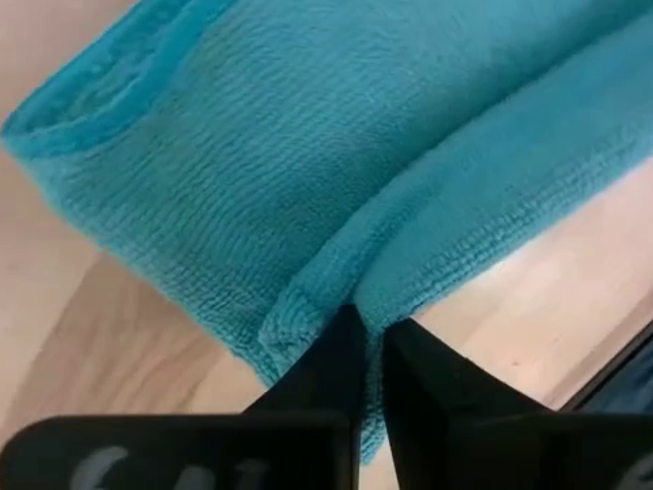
Estimate the camera's range to the towel at <319, 296>. In m, please. A rough figure will do.
Answer:
0.11 m
Compare the depth of the spot at pixel <510, 267> and the spot at pixel <546, 25>. Which is farther?
Answer:
the spot at pixel <510, 267>
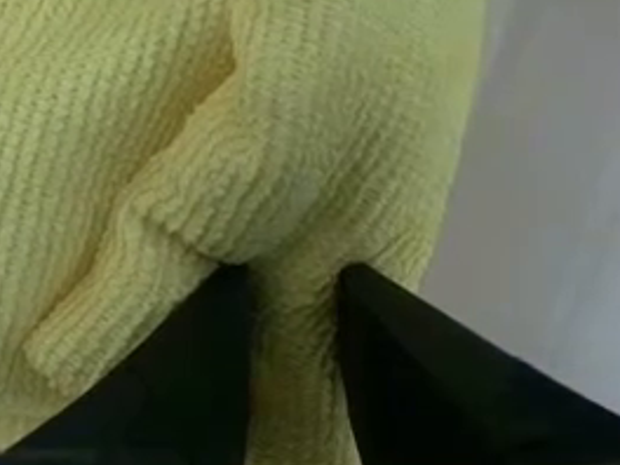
Estimate the camera's range to the spot at pixel <607, 83>. In m, please. A rough figure will do.
Answer:
0.13 m
Compare the depth of the spot at pixel <88, 437> and the yellow towel at <118, 92>. Which is farther?
Answer:
the yellow towel at <118, 92>
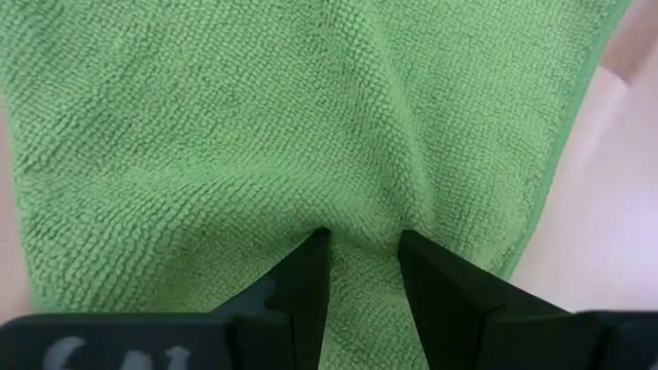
Estimate the camera's range to the green towel at <362, 206>. In m, please. A rough figure will do.
Answer:
0.11 m
Compare the depth of the spot at pixel <55, 121> and the spot at pixel <550, 328>. Which is farther?
Answer:
the spot at pixel <55, 121>
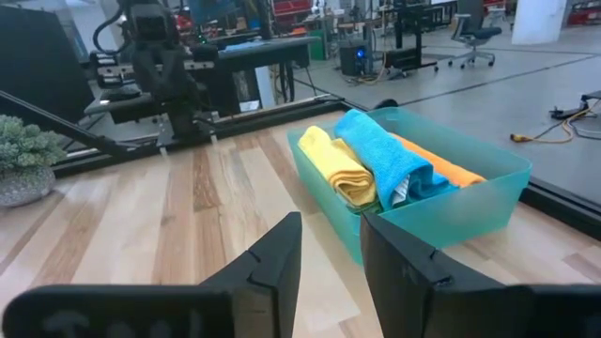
Estimate the camera's range to the spot at pixel <269, 167>. In m, please. A rough figure will do.
Answer:
0.51 m
Compare the depth of the basket at <460, 211> and the spot at pixel <446, 86>. Which is farther?
Answer:
the spot at pixel <446, 86>
